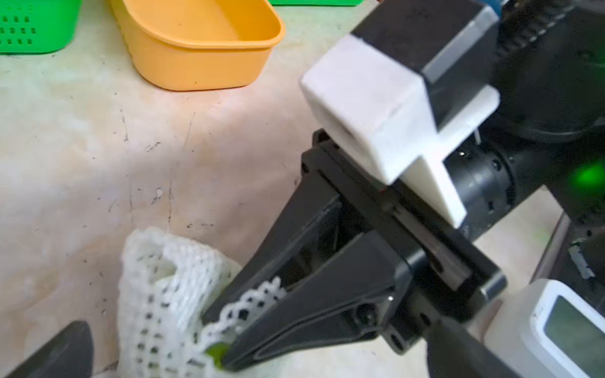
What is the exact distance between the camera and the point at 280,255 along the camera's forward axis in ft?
0.508

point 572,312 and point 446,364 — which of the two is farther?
point 572,312

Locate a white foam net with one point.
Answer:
(166, 319)

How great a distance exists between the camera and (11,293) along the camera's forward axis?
0.187 meters

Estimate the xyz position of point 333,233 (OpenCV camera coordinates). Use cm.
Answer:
(1.4, 1.9, 17.3)

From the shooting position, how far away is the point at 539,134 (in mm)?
161

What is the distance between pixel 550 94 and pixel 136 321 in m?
0.189

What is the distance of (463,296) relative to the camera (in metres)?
0.147

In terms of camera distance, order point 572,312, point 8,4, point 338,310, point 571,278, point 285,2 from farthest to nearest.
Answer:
point 285,2 > point 571,278 > point 572,312 > point 8,4 > point 338,310

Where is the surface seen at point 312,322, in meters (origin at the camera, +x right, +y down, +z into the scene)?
(0.003, 0.049, 0.145)

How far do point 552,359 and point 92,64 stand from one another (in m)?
0.430

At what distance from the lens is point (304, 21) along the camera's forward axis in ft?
1.730

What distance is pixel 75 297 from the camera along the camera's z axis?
201 mm

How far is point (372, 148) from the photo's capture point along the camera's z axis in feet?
0.315

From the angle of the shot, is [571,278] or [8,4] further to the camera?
[571,278]

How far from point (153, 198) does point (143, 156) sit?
0.131ft

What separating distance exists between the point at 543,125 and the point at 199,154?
9.38 inches

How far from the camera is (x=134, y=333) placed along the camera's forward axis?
0.478 feet
